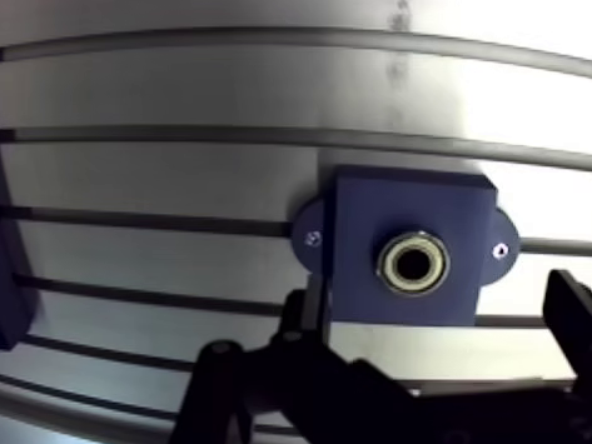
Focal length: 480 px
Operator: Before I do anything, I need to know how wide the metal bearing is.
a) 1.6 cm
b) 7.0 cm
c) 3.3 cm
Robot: c
